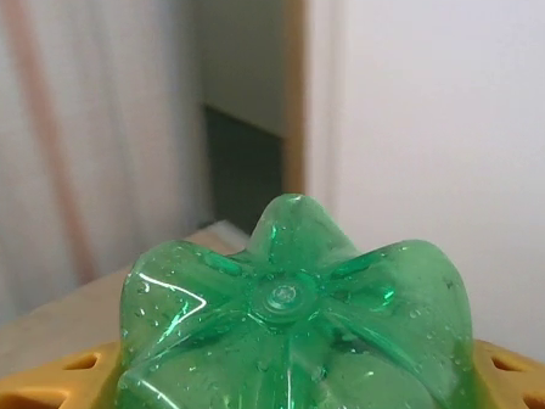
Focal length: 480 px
Input: Depth reading at the surface at (467,26) in m? Just the number.
Output: 0.527
Input: depth from camera for the surface at (85,172)
Report lengths in m. Just the number.
Output: 0.842
Input: From the camera, how far is the surface at (196,336) in m? Just the number.
Output: 0.073
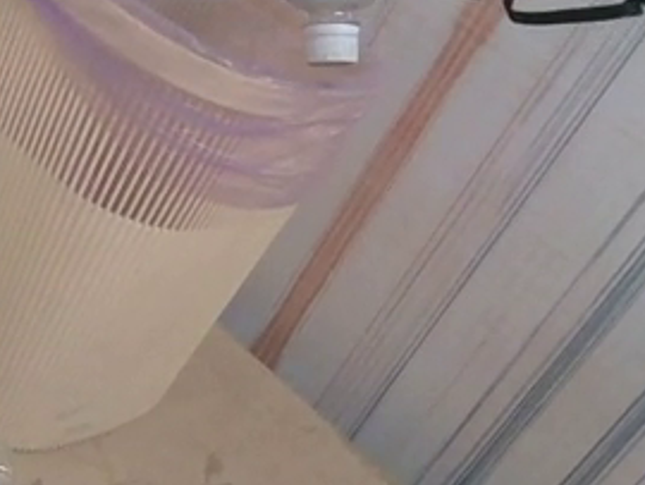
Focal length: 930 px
Input: Depth reading at the surface at (263,130) in m? Just the number.
Output: 0.518
Input: depth from camera for the surface at (132,218)
Report lengths in m. Just the number.
Output: 0.522
Input: From the camera, how far is the surface at (438,96) in m? Just the number.
Output: 0.829
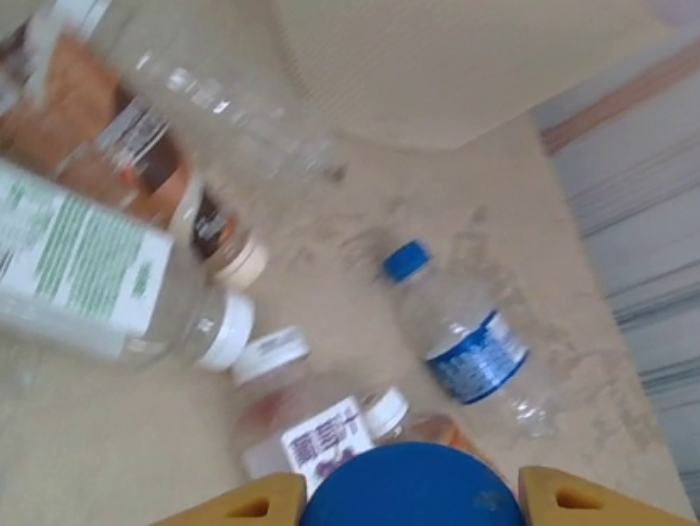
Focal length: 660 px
Input: Depth reading at the surface at (404,452) in m? Just the number.
Output: 0.092
Input: depth from camera for the surface at (609,19)
Report lengths in m. Just the number.
Output: 0.402
Input: From the camera, how far is the surface at (43,525) in m? Just the number.
Output: 0.290
